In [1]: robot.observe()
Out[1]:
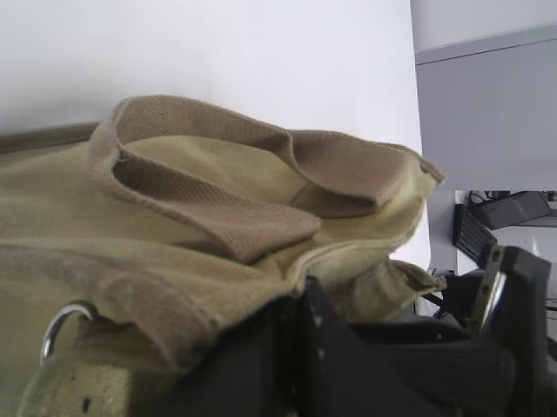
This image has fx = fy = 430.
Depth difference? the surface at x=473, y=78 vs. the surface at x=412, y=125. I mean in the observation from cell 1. 0.484 meters
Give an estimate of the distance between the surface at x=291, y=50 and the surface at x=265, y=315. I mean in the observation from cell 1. 0.385 meters
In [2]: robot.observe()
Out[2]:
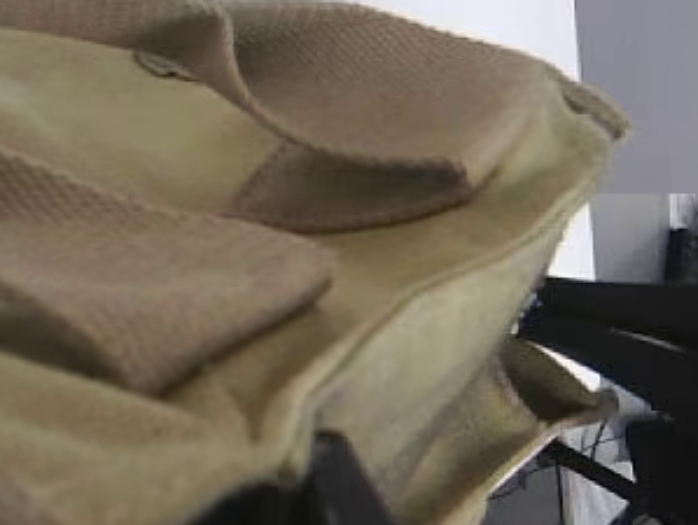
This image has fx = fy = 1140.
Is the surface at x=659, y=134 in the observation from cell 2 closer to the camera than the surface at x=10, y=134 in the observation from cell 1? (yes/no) no
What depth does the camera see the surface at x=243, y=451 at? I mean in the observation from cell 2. 0.104 meters
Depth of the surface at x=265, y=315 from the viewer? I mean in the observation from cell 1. 0.092 meters
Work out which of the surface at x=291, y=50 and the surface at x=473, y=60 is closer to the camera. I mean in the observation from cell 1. the surface at x=291, y=50
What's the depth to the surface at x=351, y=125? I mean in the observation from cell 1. 0.530 meters
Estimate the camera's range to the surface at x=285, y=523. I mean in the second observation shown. 0.100 meters
